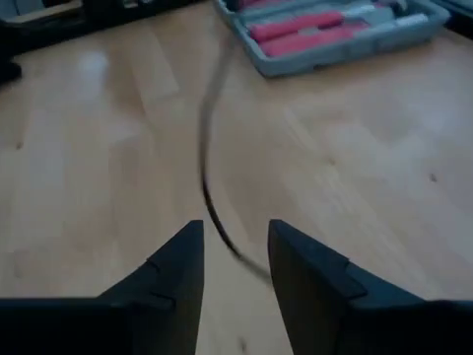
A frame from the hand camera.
> The tool case near <300, 35> sits on which side of the fingers, left or right?
Options: right | left
right
> Gripper needs to face the grey tool tray near <396, 37>. What's the shift across and up/down?
Options: left: 0.19 m, down: 0.08 m | right: 0.19 m, down: 0.08 m | left: 0.19 m, up: 0.08 m | right: 0.19 m, up: 0.08 m
right: 0.19 m, up: 0.08 m
> Forward gap along the gripper's pointing direction between gripper tips and the tool case near <300, 35>?
Options: 0.17 m | 0.10 m | 0.29 m | 0.06 m
0.29 m
> I'd like the distance from the camera to the grey tool tray near <396, 37>.
Options: 0.15 m | 0.33 m
0.33 m
